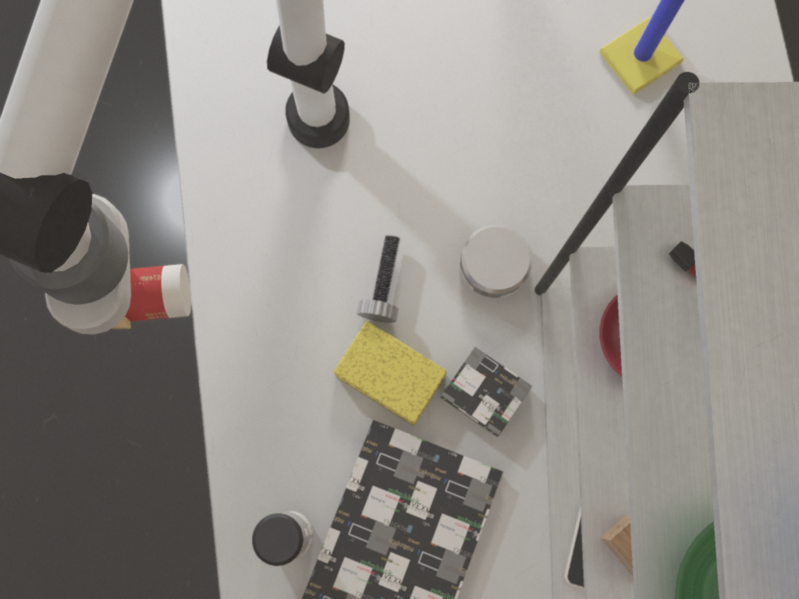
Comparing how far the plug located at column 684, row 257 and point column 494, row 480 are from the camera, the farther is point column 494, row 480.
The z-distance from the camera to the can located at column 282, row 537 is 983 millimeters.
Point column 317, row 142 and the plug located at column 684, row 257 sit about 563 millimeters from each other.
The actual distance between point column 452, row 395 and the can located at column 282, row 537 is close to 263 millimeters.
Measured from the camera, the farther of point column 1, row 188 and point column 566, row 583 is point column 566, row 583.
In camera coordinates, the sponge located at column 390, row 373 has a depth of 1119 millimeters.
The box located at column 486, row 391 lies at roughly 1121 millimeters from the camera.
